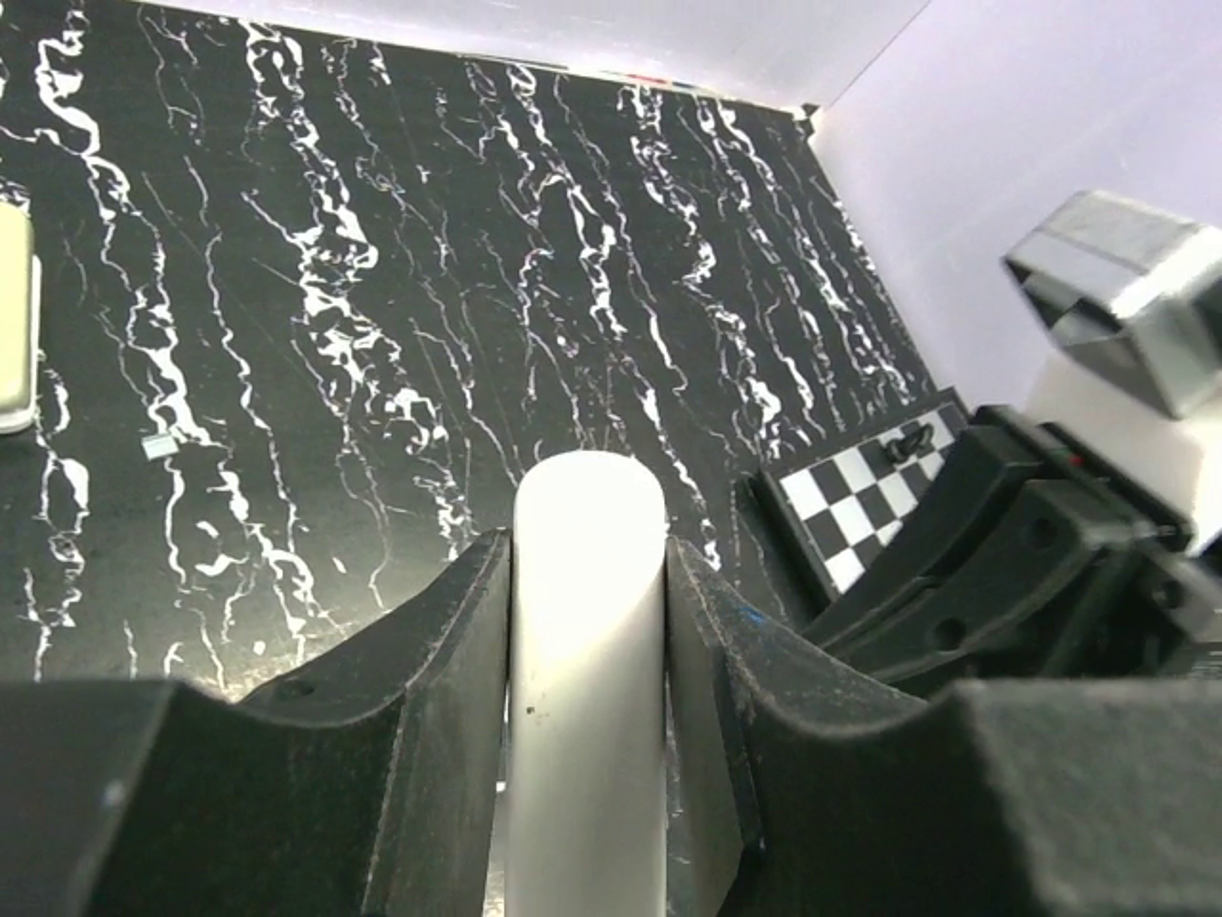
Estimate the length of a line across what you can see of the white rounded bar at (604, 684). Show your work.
True span ≈ 2.6 cm
Edges: (510, 684), (661, 684)
Apparent span = 661 - 510 = 151 px
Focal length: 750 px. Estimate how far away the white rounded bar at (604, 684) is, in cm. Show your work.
Depth = focal length × true span / apparent span = 750 × 2.6 / 151 = 12.9 cm
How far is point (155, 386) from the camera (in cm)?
40.5
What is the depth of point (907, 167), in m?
0.83
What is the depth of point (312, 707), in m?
0.07
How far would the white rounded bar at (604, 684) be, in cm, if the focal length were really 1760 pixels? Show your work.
Depth = focal length × true span / apparent span = 1760 × 2.6 / 151 = 30.3 cm
